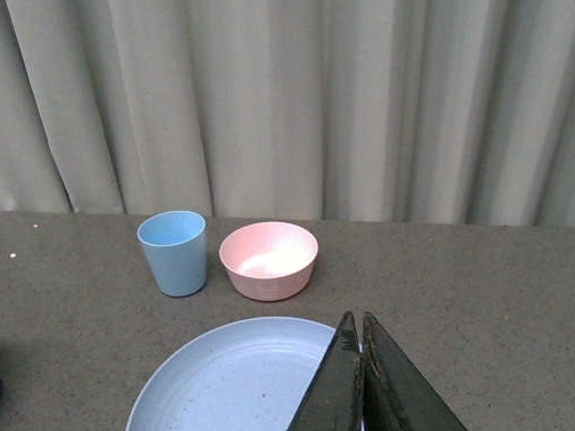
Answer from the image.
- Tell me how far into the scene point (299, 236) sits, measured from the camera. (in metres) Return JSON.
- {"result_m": 0.589}
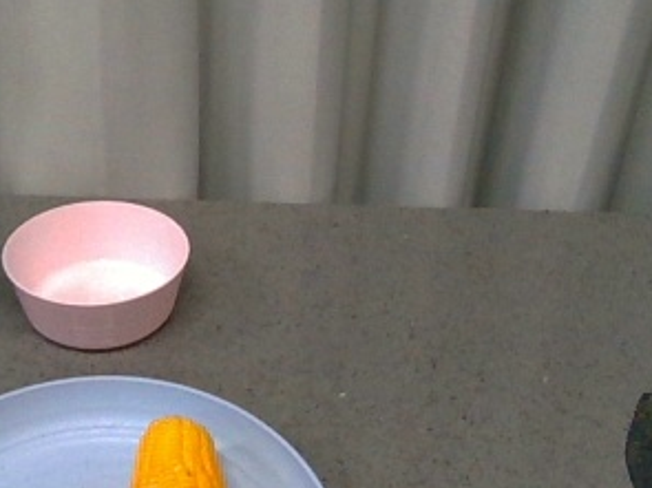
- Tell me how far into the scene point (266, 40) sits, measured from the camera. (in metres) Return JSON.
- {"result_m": 0.652}
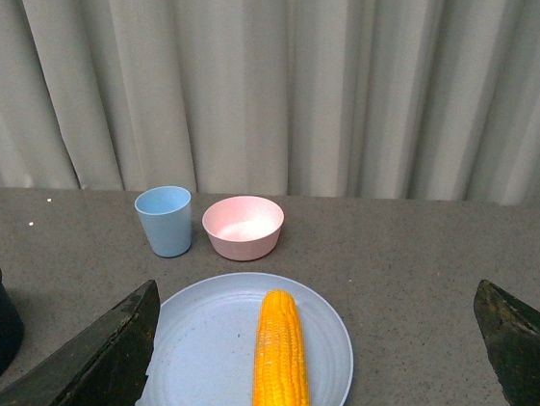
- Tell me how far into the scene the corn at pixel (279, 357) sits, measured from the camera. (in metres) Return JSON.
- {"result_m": 0.352}
